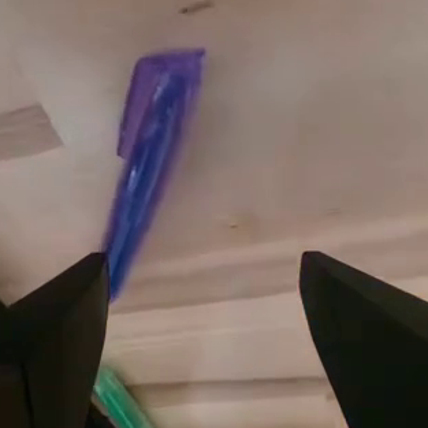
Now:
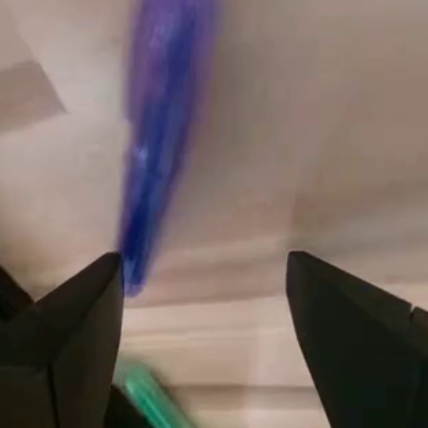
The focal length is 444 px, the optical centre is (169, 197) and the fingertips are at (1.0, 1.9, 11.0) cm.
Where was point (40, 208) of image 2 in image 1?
[26, 228]
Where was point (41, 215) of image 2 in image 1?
[26, 234]
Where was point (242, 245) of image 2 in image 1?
[208, 257]
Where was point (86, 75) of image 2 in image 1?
[84, 118]
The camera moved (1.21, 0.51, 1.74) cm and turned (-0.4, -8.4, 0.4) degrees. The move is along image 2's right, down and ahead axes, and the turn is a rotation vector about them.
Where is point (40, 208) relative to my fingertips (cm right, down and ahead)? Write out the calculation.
In image 1: (26, 228)
Lens distortion: small
Without the rotation = (26, 228) rotated by (0.4, 8.4, -0.4) degrees = (95, 225)
Disparity in x = 95 − 40 = 55 px
Pixels from centre = 95 − 169 = -74 px
Depth = (focal length × move right − pixels from centre × move ahead) ÷ disparity = (444 × 1.21 − (-74) × 1.74) ÷ 55 = (537.24 − (-128.76)) ÷ 55 = 666 ÷ 55 = 12.1 cm
Right of the camera = (x − centre x) × depth ÷ focal length = (40 − 169) × 12.1 ÷ 444 = -3.5 cm
Down from the camera = (y − centre y) × depth ÷ focal length = (208 − 197) × 12.1 ÷ 444 = 0.3 cm
Offset = (right, down, depth) − fingertips = (-3.5, 0.3, 12.1) − (1.0, 1.9, 11.0) = (-4.5, -1.6, 1.1) cm
If I closed now, would that point be between the fingertips? no
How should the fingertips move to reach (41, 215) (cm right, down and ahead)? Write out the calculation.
In image 1: (26, 234)
Lens distortion: small
Without the rotation = (26, 234) rotated by (0.4, 8.4, -0.4) degrees = (95, 230)
Disparity in x = 95 − 41 = 54 px
Pixels from centre = 95 − 169 = -74 px
Depth = (focal length × move right − pixels from centre × move ahead) ÷ disparity = (444 × 1.21 − (-74) × 1.74) ÷ 54 = (537.24 − (-128.76)) ÷ 54 = 666 ÷ 54 = 12.3 cm
Right of the camera = (x − centre x) × depth ÷ focal length = (41 − 169) × 12.3 ÷ 444 = -3.5 cm
Down from the camera = (y − centre y) × depth ÷ focal length = (215 − 197) × 12.3 ÷ 444 = 0.5 cm
Offset = (right, down, depth) − fingertips = (-3.5, 0.5, 12.3) − (1.0, 1.9, 11.0) = (-4.5, -1.4, 1.3) cm
If I closed now, would that point be between the fingertips? no
